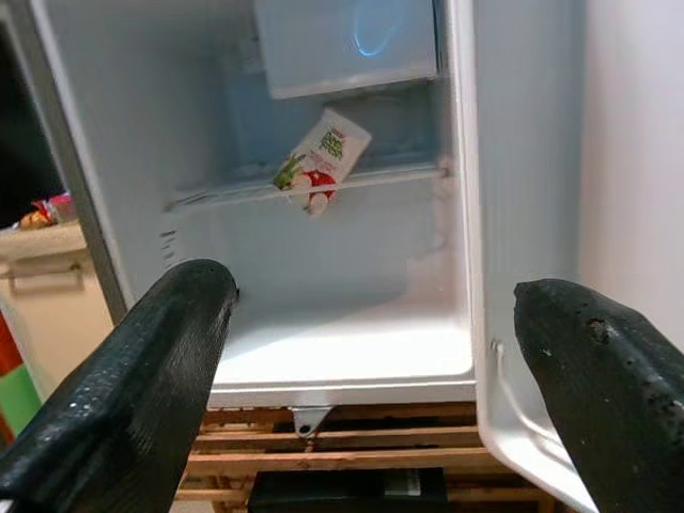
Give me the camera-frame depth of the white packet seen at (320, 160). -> It's about 21.1 in away.
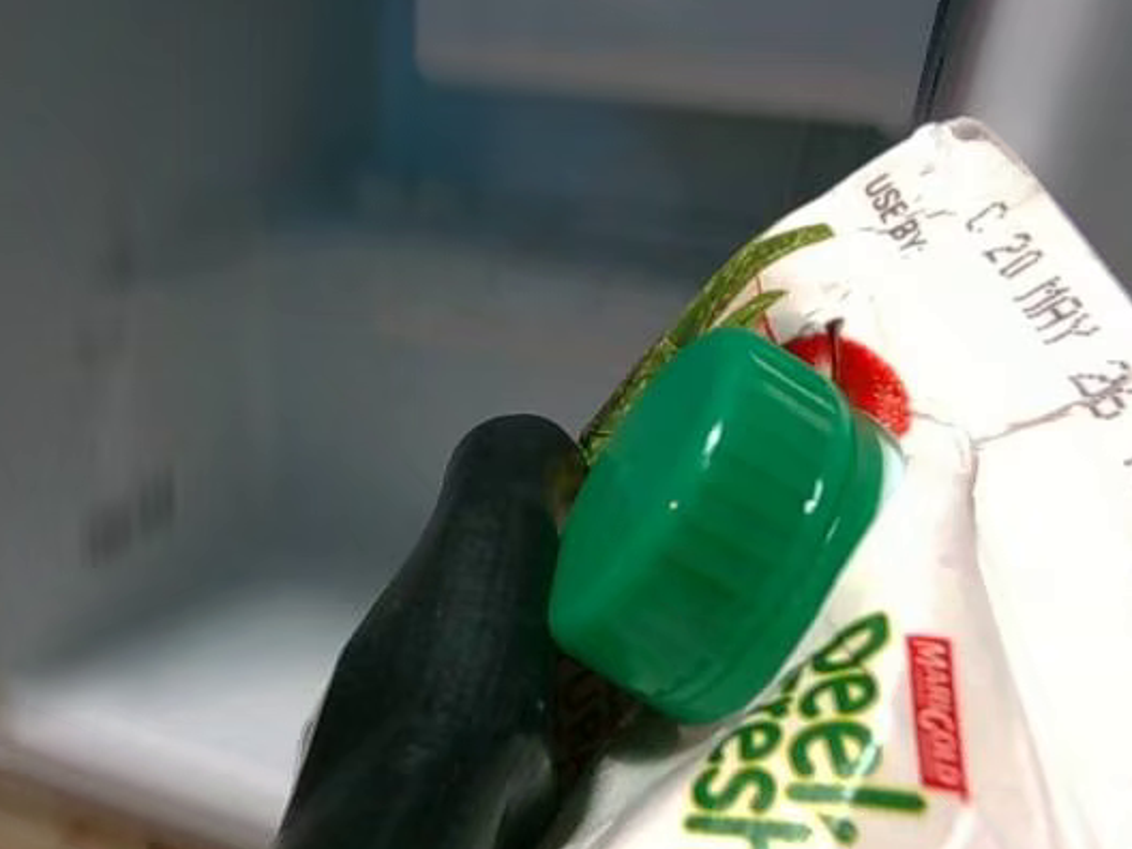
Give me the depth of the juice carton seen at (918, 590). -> It's about 2.4 in away.
